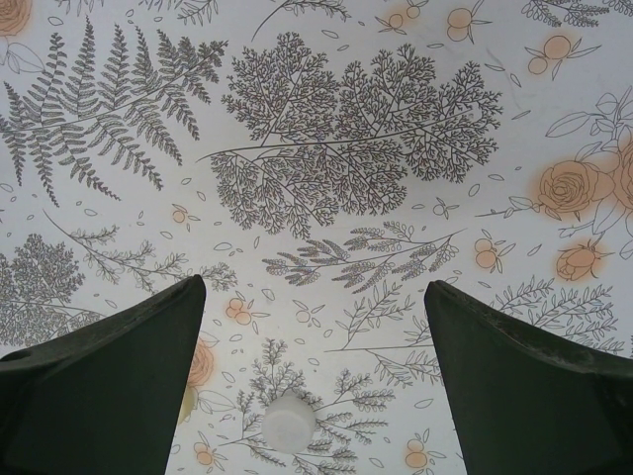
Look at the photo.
you're the gripper. is the bottle caps at <289, 424> less than 6 cm from your fingertips?
A) No
B) Yes
-> A
